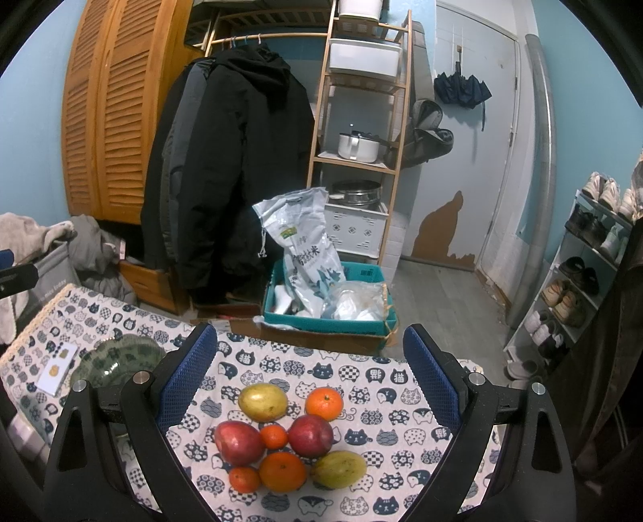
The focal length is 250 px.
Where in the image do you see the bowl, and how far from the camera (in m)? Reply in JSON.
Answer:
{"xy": [117, 361], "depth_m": 0.377}

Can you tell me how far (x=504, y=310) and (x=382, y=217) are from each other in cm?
124.3

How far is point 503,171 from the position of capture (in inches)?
50.47

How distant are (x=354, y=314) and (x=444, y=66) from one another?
157.7 cm

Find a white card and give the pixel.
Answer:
(56, 372)

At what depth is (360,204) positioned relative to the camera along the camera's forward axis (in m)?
0.883

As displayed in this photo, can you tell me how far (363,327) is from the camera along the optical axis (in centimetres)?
61.0

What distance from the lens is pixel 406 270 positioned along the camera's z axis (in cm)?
160.9

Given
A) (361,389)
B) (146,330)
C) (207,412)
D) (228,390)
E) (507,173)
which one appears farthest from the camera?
(507,173)

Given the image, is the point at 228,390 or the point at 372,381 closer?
the point at 228,390

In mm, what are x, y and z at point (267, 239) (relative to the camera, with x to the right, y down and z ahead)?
(-121, -56, 689)

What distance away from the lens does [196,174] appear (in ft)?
1.898

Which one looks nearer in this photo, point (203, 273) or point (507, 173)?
point (203, 273)

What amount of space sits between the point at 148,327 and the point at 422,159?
3.238 feet

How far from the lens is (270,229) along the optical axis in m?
0.608

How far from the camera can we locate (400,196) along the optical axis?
1063 mm

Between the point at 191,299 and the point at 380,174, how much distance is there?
1.009 meters

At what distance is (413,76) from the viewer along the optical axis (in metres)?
0.639

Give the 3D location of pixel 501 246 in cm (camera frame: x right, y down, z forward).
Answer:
(137.1, -9.4, 139.4)

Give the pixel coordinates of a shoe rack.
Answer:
(583,273)
